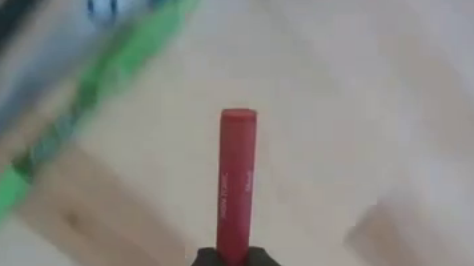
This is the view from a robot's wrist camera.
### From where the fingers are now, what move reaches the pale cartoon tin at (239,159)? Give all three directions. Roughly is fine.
Not in view.

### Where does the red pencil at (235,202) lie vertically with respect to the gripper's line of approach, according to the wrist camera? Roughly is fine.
Up by 2 cm.

